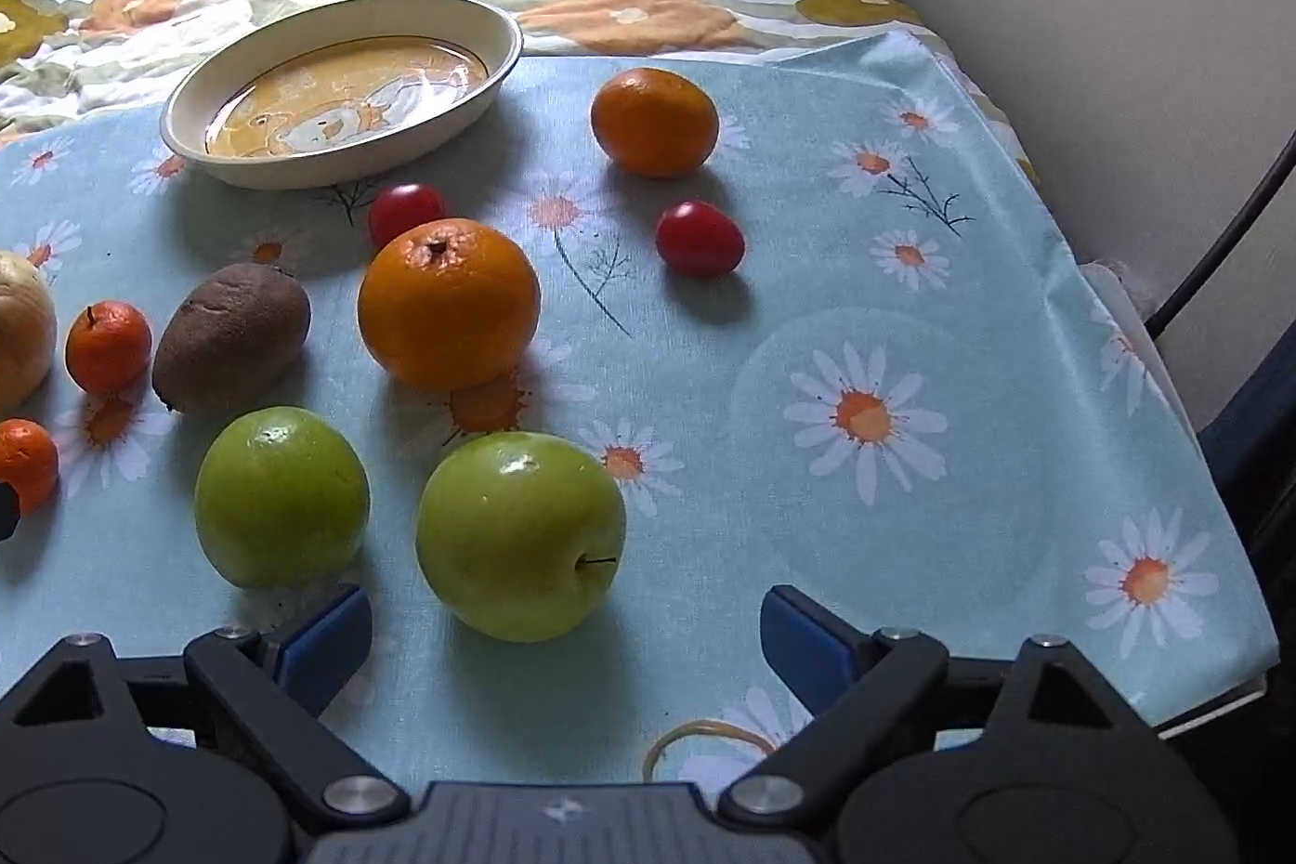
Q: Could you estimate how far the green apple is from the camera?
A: 6.3 inches
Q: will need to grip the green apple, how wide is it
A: 2.1 inches
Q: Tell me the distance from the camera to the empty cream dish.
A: 11.0 inches
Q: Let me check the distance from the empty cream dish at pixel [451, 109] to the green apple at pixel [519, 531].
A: 8.2 inches
